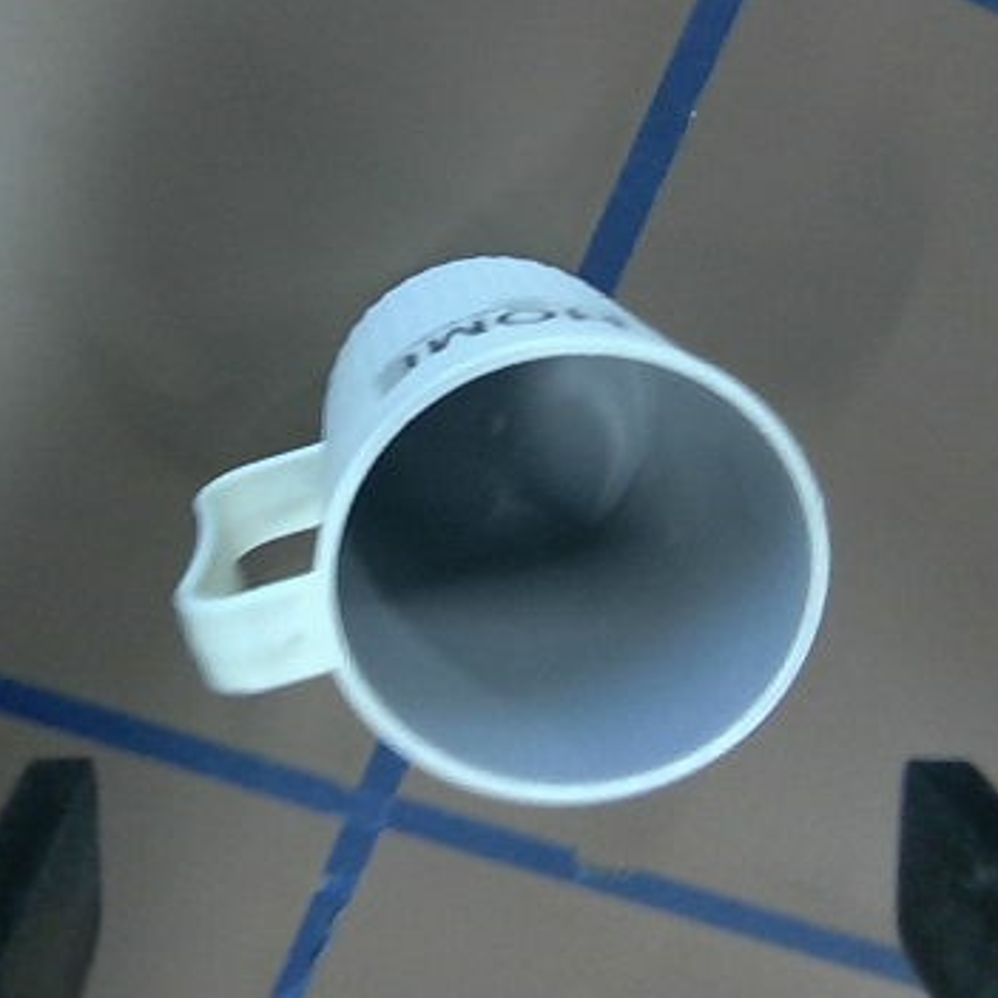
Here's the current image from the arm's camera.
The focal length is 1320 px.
the cup located at (589, 535) ahead of fingertips along the gripper's pointing direction (mm):
140
side offset from the fingertips to the cup located at (589, 535) (mm; positive means right):
+33
